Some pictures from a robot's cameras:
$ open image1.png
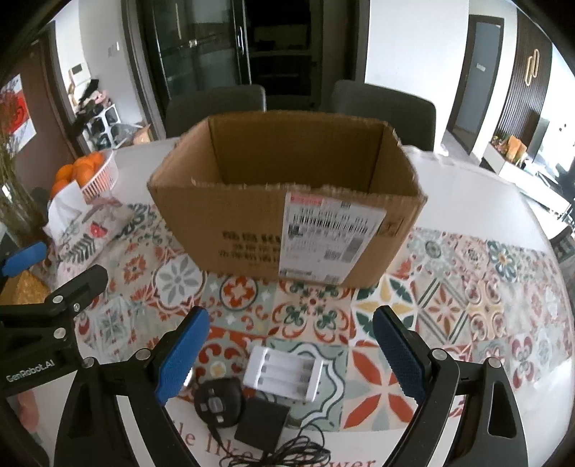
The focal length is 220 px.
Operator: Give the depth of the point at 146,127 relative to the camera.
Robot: about 50.6 inches
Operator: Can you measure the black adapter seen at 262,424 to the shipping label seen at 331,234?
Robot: about 7.3 inches
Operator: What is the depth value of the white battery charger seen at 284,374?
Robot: about 8.1 inches
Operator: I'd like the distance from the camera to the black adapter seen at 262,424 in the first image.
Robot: about 6.1 inches
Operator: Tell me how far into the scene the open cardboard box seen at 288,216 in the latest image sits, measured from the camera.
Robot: about 6.7 inches
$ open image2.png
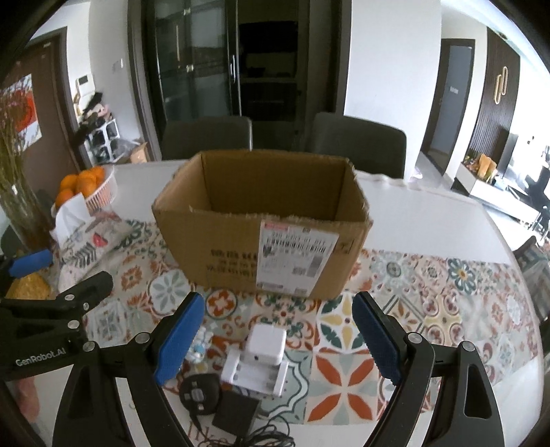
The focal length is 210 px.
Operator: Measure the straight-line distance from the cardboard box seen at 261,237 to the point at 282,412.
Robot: about 8.3 inches
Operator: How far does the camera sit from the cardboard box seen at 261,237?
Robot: about 8.1 inches
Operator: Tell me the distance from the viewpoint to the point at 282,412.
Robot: about 7.4 inches
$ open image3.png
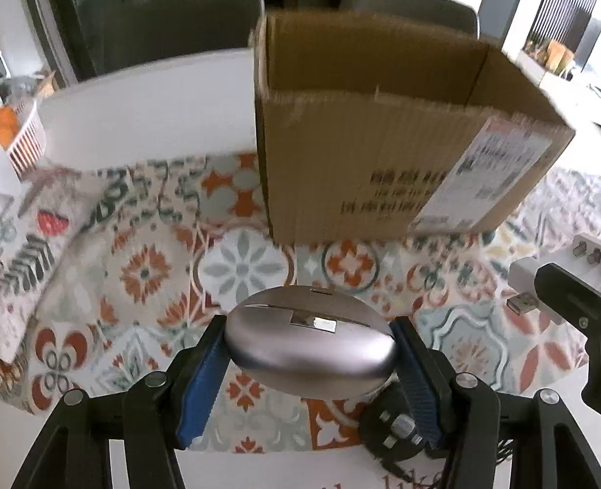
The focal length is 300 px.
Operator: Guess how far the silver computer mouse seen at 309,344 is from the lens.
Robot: about 3.6 inches
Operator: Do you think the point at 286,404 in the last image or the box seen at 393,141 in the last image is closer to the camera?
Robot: the box seen at 393,141 in the last image
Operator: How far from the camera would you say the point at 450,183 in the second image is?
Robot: about 80.0 inches
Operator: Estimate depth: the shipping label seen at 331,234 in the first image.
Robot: about 7.1 inches
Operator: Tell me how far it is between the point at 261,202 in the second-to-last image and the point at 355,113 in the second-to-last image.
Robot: about 46.6 inches
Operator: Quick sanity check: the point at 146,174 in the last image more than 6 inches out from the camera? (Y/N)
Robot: Y
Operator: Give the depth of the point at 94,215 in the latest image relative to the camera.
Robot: about 11.1 inches
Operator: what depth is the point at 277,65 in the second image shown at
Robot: about 48.4 inches
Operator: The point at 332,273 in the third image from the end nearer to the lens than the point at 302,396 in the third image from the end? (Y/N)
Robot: N
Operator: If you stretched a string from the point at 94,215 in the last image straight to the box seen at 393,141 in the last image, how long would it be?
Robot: about 12.2 inches
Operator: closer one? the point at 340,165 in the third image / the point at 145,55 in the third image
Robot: the point at 340,165 in the third image
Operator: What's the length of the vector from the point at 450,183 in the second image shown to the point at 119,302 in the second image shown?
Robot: about 125.4 inches
